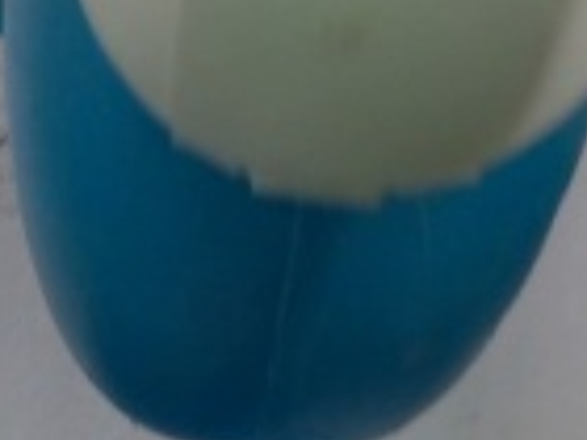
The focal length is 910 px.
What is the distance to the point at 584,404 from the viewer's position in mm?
317

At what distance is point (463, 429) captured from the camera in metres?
0.313

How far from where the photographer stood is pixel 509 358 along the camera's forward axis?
313 millimetres

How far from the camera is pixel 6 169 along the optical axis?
29.5 centimetres

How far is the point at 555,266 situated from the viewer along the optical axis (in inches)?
12.35

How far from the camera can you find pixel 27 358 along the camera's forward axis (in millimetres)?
298
